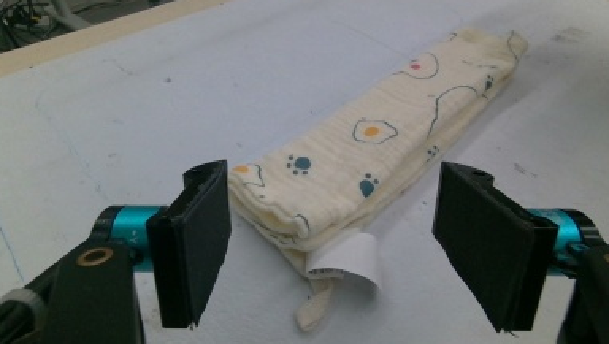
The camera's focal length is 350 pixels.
What distance separates the white label at <346, 259> from the camera?
17.3cm
Tell me the distance from the viewpoint to point <94, 186>.
21.8cm
Looking at this photo, what's the depth of point <143, 122>?
25.7cm
